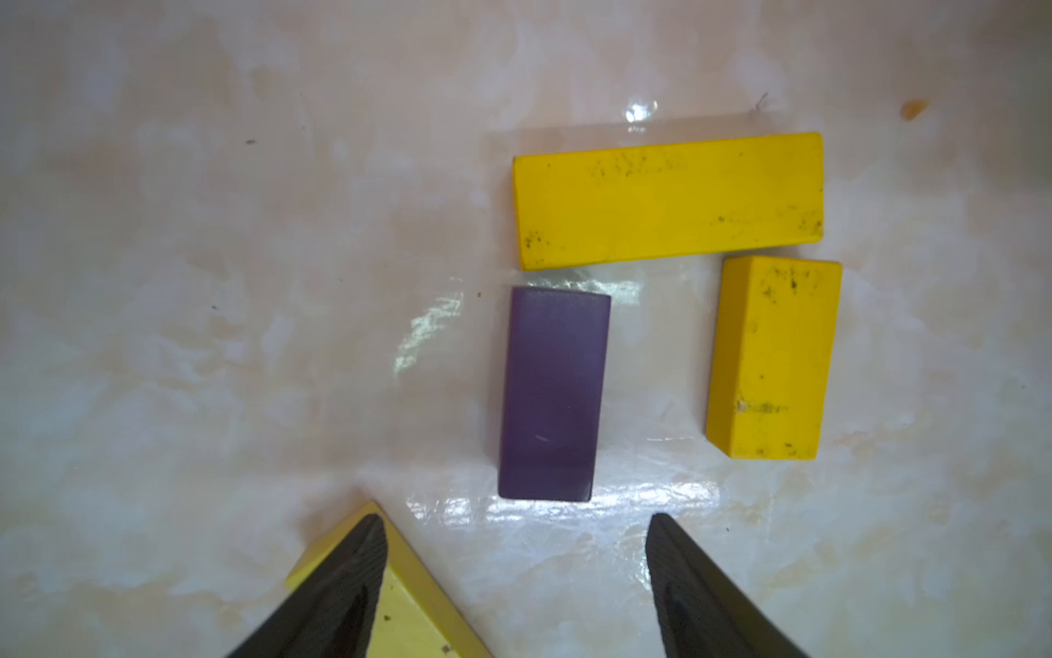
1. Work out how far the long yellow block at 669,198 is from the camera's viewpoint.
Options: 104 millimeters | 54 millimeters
104 millimeters
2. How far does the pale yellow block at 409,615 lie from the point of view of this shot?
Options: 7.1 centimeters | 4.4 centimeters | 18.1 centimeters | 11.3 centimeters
11.3 centimeters
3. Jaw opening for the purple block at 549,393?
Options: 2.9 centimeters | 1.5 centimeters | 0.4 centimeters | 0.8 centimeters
2.9 centimeters
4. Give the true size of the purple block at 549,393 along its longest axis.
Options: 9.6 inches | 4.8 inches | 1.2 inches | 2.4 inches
2.4 inches
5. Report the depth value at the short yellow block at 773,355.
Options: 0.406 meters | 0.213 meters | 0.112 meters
0.112 meters
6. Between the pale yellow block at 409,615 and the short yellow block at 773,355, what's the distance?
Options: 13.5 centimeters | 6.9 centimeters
13.5 centimeters
